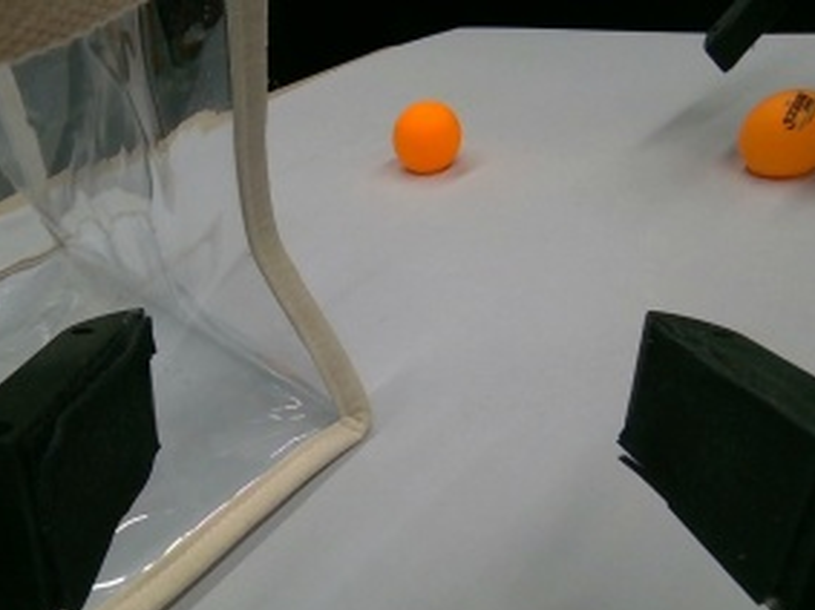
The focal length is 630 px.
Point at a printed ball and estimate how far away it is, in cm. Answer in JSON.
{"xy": [790, 133], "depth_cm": 28.6}
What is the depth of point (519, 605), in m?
0.15
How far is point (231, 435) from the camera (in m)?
0.21
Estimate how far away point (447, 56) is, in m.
0.60
